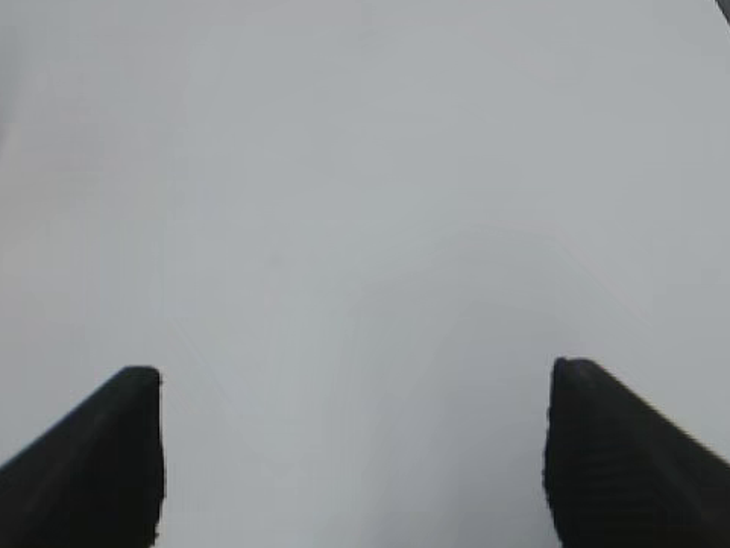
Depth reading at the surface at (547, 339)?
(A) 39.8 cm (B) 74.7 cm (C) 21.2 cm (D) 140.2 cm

(A)

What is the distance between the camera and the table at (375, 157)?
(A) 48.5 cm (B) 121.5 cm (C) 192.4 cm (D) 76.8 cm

(A)

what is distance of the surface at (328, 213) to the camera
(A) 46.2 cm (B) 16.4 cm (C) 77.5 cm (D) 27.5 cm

(A)

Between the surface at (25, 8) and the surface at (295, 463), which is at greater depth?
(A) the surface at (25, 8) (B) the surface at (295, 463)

(A)

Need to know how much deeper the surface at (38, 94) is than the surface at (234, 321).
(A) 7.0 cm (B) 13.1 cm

(B)

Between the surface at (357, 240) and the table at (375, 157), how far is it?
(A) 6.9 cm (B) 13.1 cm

(A)

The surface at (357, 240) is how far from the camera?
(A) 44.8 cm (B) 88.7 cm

(A)

